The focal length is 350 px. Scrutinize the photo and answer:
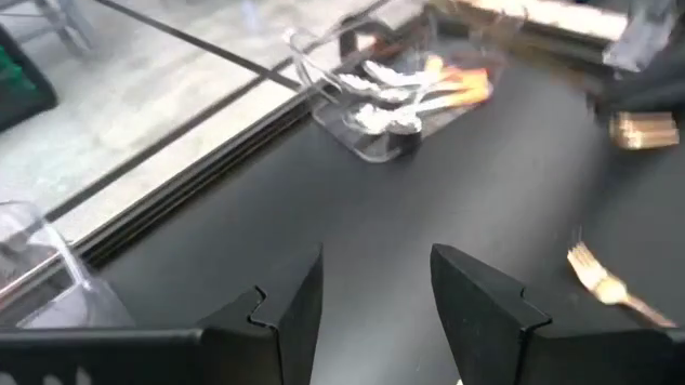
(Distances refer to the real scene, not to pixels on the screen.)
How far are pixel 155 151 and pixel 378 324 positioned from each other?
5.825ft

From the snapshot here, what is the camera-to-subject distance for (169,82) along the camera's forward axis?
2.165 metres

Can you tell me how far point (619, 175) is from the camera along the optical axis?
366 millimetres

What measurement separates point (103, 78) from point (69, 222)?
1.225 metres

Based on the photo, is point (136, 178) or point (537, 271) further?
point (136, 178)

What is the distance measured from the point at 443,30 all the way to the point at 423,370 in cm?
52.2

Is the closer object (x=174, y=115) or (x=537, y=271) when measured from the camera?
(x=537, y=271)

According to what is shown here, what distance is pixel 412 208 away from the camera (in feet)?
1.196

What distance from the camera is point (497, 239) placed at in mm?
331

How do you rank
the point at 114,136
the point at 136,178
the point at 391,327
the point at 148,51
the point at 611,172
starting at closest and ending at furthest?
the point at 391,327, the point at 611,172, the point at 136,178, the point at 114,136, the point at 148,51

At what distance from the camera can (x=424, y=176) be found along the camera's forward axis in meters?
0.391

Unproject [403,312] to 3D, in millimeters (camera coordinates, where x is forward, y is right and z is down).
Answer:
(295, 51, 101)

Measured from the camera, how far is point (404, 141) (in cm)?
41.7

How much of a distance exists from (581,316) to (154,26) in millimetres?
3326

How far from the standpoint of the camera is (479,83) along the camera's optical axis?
1.537ft

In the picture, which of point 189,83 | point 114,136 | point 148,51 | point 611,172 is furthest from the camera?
point 148,51

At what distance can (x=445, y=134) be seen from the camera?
0.433 meters

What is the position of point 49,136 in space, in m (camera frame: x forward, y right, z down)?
(1.920, -1.610, -0.306)

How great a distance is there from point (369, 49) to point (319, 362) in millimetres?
456

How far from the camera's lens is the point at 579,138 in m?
0.406

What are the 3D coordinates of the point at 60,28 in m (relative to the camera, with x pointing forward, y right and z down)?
(2.539, -2.041, -1.184)

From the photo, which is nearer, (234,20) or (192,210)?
(192,210)

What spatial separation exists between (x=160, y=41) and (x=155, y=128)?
1.052m
